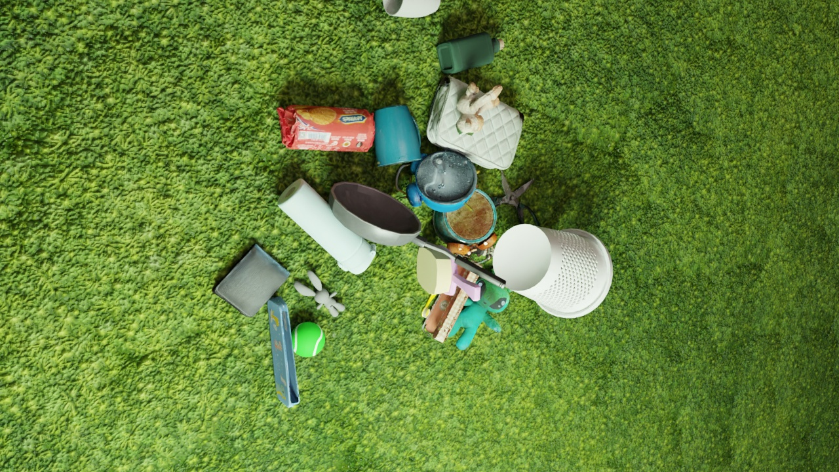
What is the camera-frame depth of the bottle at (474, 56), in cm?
116.8
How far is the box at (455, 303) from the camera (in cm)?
125.7
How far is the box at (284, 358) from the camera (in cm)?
111.3
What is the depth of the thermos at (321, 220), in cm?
110.6
